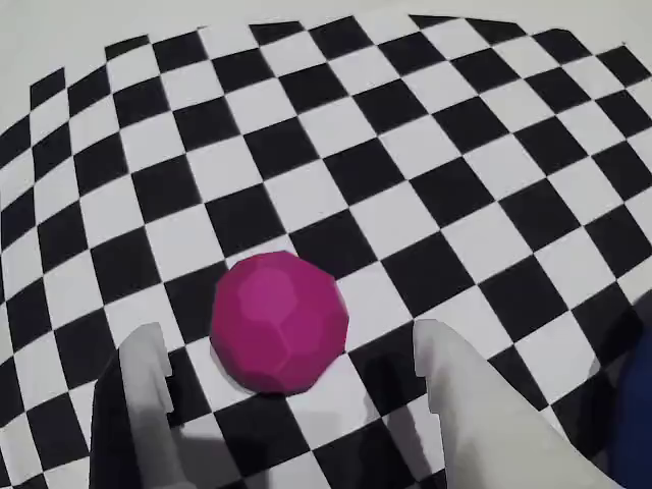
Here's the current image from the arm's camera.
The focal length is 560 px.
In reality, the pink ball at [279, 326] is 3.1 cm wide.
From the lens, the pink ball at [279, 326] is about 11.8 cm away.
